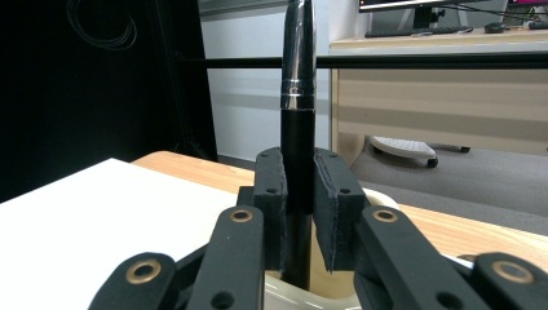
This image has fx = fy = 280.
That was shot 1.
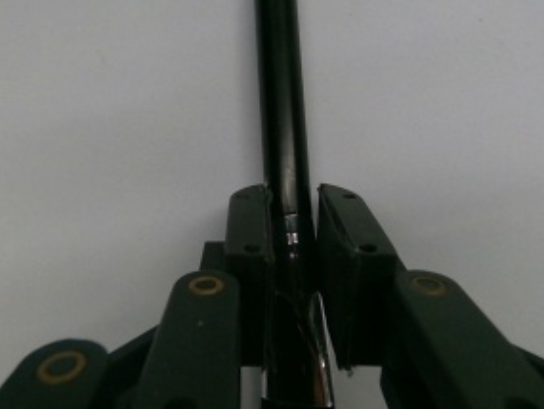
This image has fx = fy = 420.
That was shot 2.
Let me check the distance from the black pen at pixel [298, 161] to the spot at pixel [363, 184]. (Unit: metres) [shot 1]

1.56 m

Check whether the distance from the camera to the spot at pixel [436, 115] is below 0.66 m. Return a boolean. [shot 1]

False

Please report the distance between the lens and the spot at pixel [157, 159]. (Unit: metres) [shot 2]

0.11 m

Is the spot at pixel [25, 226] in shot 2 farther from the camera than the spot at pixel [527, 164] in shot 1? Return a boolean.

False

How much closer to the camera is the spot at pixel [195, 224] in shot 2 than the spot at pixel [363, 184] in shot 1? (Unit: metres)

1.46 m

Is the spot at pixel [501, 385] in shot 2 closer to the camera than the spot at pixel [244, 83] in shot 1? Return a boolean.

True

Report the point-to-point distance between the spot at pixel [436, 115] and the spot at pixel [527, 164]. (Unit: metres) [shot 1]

0.97 m

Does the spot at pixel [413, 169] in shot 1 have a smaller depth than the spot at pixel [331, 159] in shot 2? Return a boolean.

False

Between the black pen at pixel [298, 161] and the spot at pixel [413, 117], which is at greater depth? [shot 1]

The spot at pixel [413, 117]

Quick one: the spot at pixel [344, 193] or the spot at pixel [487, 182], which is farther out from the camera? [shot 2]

The spot at pixel [487, 182]

